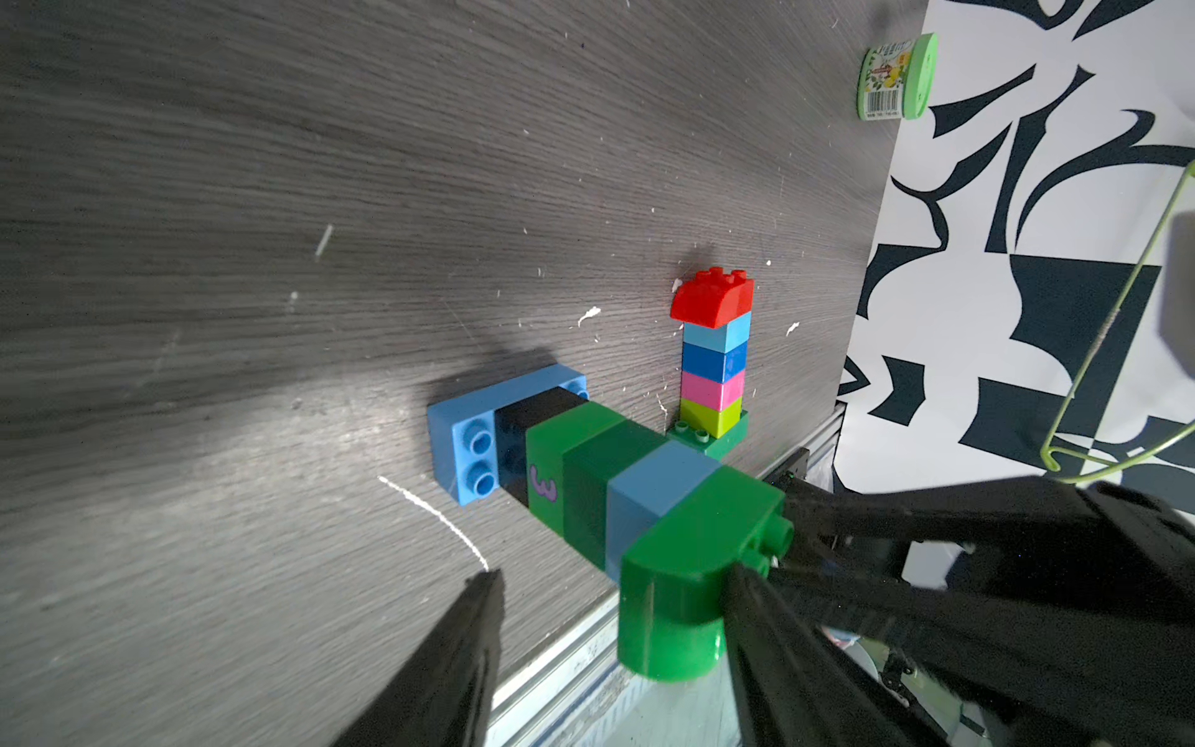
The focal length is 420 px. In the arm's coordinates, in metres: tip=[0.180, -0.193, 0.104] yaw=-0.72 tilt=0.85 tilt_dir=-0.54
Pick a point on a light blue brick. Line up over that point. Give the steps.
Light blue brick: at (724, 338)
Spot straight below the gripper: (608, 595)
Error right in the picture ≈ 0.172 m
Error up in the picture ≈ 0.009 m
Picture right, in the arm's axes = (cos(yaw), sin(yaw)) = (cos(-0.72), sin(-0.72)) = (0.752, -0.659)
Picture up, in the arm's axes = (-sin(yaw), cos(yaw)) = (0.659, 0.752)
Move = error right × picture right + error up × picture up = 0.172 × (0.752, -0.659) + 0.009 × (0.659, 0.752) = (0.135, -0.107) m
Goal = tip + move = (0.180, -0.193) + (0.135, -0.107) = (0.315, -0.300) m
Length of the move = √(0.135² + (-0.107)²) = 0.172 m
Lined up before moving (within 0.02 m)? 0.172 ≥ 0.02, so no
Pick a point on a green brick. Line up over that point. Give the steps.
Green brick: at (595, 462)
Spot straight below the gripper: (608, 595)
Error right in the picture ≈ 0.021 m (as if seen from straight overhead; perspective puts the point's pixel left of the landing spot)
Error up in the picture ≈ 0.013 m
Picture right, in the arm's axes = (cos(yaw), sin(yaw)) = (cos(-0.72), sin(-0.72)) = (0.752, -0.659)
Picture up, in the arm's axes = (-sin(yaw), cos(yaw)) = (0.659, 0.752)
Move = error right × picture right + error up × picture up = 0.021 × (0.752, -0.659) + 0.013 × (0.659, 0.752) = (0.024, -0.004) m
Goal = tip + move = (0.180, -0.193) + (0.024, -0.004) = (0.204, -0.197) m
Length of the move = √(0.024² + (-0.004)²) = 0.024 m
Lined up before moving (within 0.02 m)? 0.024 ≥ 0.02, so no
